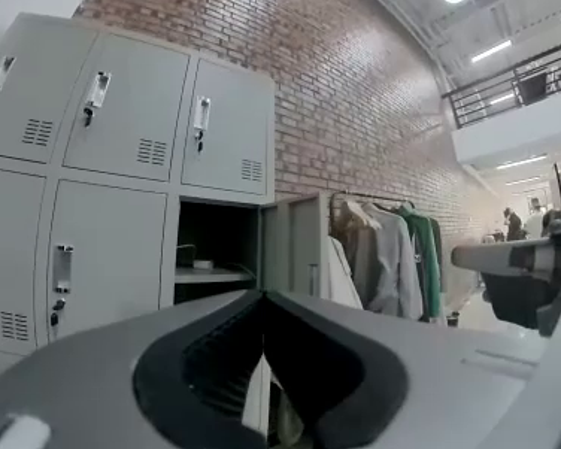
depth of point <390, 300> (centimetres): 117.4
closer to camera (point <139, 251> vs point <206, 314>): point <206, 314>
point <84, 243> depth (centimetres): 39.9
